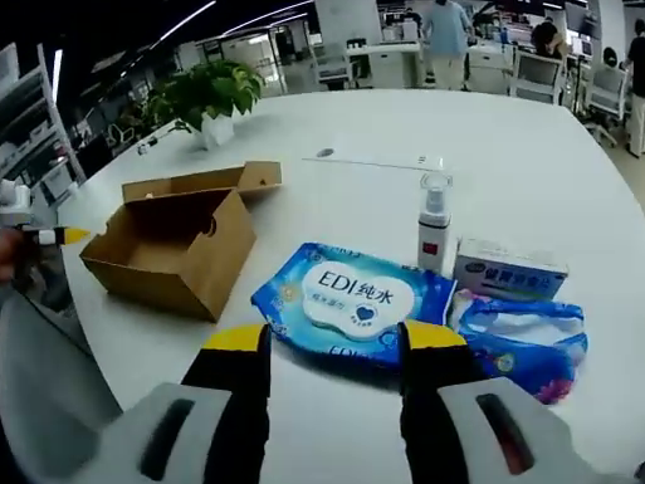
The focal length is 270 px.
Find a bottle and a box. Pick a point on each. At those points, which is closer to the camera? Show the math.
Bottle: pixel (434, 216), depth ≈ 22.1 cm
Box: pixel (171, 252), depth ≈ 39.7 cm
Compare the depths: 22.1 < 39.7
Closer: bottle
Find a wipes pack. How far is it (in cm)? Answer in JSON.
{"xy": [336, 301], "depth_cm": 23.5}
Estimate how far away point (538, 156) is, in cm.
42.4
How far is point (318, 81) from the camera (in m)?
3.21
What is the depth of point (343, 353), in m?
0.19
